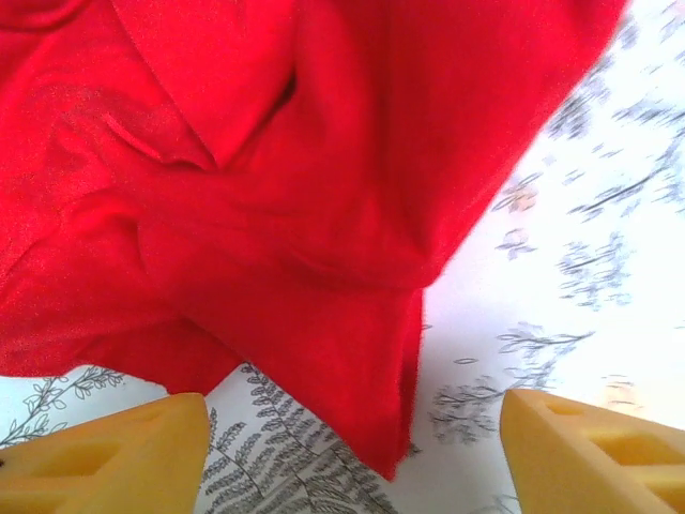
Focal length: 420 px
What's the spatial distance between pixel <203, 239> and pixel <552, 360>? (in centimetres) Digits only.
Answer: 11.4
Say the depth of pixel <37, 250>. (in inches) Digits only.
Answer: 6.2
